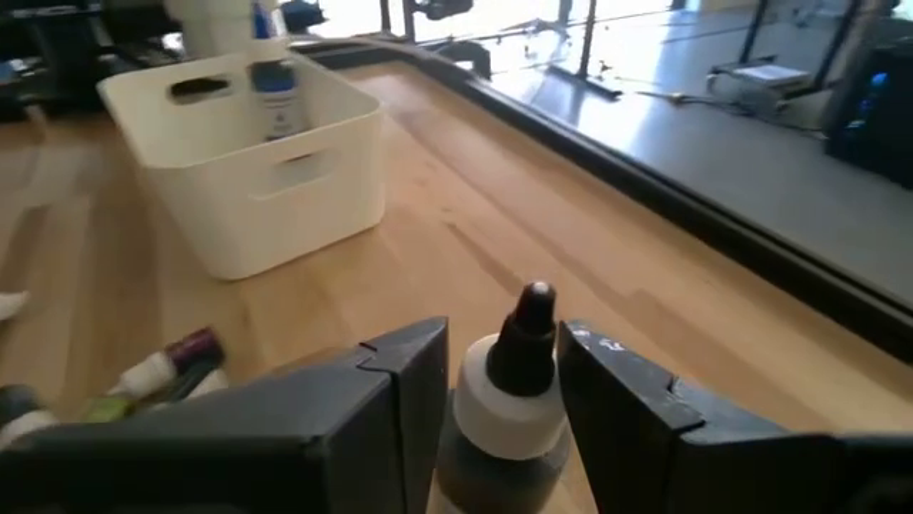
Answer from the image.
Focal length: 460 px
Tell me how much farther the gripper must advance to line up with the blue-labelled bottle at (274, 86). About 29.0 centimetres.
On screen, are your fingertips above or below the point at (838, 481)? Above.
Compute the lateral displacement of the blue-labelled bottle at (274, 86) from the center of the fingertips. Left 16.1 centimetres.
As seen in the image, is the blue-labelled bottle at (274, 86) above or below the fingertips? Above.
